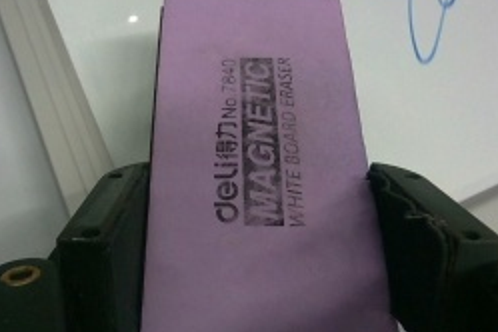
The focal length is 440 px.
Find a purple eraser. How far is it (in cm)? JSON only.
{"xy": [269, 323], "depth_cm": 8.4}
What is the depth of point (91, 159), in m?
0.135
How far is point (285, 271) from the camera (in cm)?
8.8
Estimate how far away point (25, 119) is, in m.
0.143
